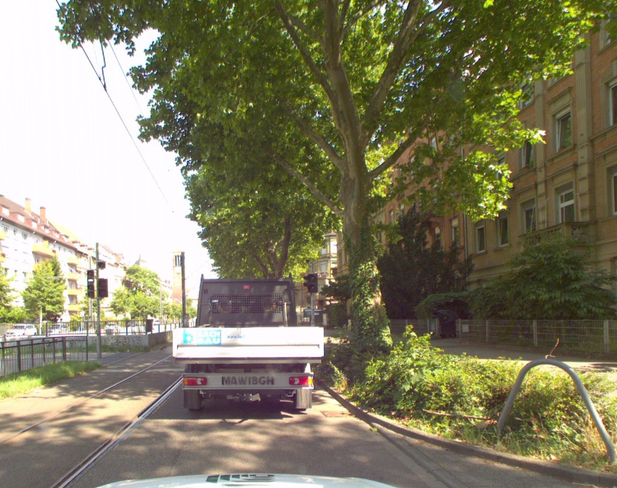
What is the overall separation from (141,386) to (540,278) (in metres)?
12.8

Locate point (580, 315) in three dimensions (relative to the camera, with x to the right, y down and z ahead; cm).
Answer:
(901, 255, 1587)

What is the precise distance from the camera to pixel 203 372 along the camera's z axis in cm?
587

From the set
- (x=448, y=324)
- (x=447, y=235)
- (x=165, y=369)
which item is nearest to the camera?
(x=165, y=369)

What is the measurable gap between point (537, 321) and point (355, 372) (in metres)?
8.84

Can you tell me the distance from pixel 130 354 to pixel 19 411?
11134 mm

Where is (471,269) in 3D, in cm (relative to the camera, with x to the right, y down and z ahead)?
(920, 171, 2652)

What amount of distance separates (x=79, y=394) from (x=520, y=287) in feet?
44.7

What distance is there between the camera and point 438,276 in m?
27.4

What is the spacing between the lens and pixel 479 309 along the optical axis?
58.6ft

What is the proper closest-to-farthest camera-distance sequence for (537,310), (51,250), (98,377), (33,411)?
1. (33,411)
2. (98,377)
3. (537,310)
4. (51,250)

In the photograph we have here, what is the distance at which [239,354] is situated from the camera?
561 cm

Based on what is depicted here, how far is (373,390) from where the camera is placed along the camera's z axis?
6625mm

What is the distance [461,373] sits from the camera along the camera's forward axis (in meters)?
6.91

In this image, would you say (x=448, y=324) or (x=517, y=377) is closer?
(x=517, y=377)

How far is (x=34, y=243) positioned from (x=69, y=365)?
5961 cm

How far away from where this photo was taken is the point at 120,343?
18753 millimetres

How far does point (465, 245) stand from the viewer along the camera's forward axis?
100 ft

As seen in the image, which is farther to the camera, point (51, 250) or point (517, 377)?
point (51, 250)

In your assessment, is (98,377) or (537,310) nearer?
(98,377)

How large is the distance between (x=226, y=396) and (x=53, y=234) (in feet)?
242

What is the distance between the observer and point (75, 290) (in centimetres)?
7028

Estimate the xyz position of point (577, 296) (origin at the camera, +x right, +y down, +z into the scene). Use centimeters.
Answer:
(748, 163, 1339)
